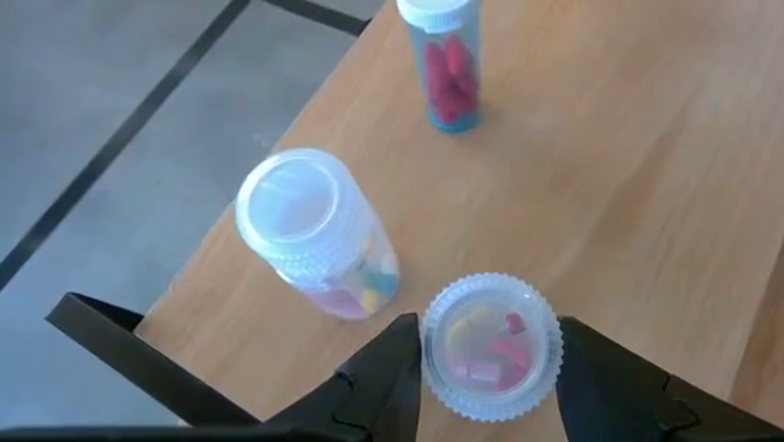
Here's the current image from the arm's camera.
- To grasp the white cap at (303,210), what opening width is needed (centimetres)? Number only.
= 3.0
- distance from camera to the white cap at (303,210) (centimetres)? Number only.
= 11.7
